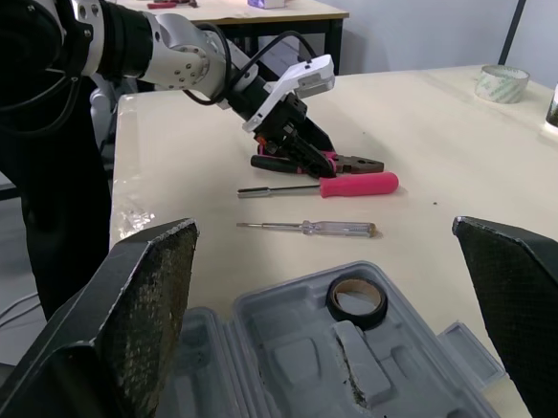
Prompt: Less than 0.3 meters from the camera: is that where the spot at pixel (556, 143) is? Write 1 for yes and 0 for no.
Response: 0

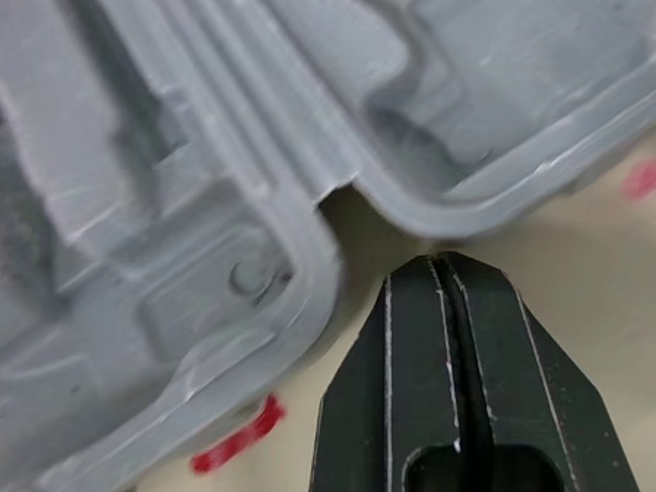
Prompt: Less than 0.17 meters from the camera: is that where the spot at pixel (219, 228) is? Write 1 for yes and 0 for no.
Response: 1

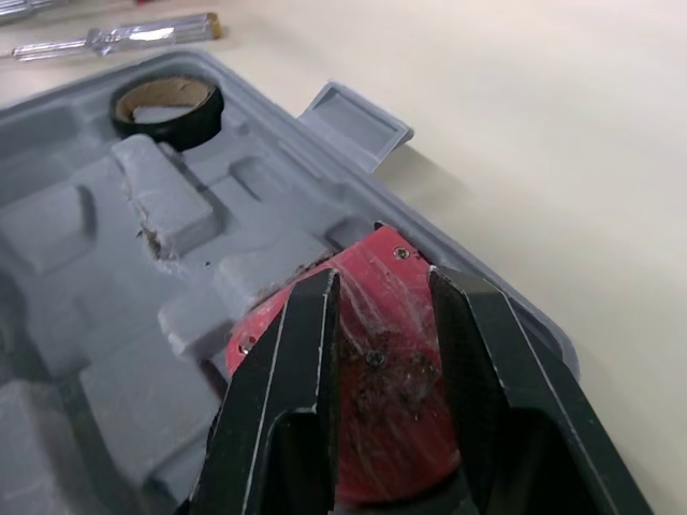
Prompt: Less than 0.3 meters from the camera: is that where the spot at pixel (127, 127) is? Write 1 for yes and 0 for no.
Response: 1

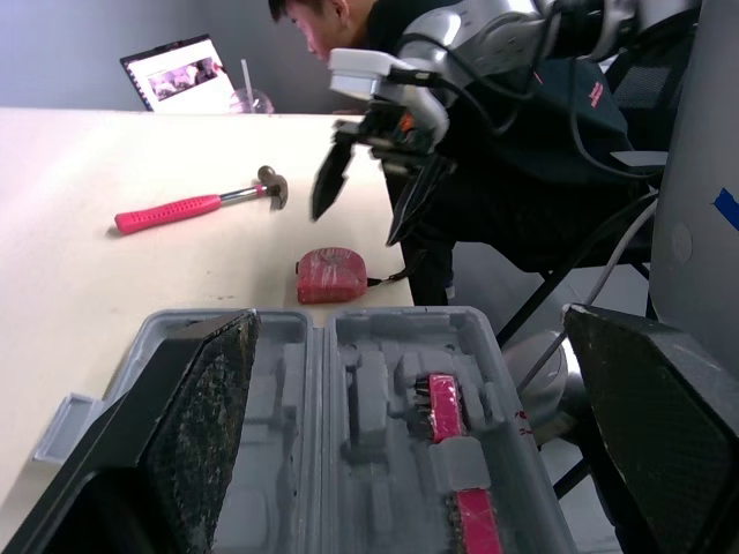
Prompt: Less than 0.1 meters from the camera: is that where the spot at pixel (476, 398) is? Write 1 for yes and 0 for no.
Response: 0

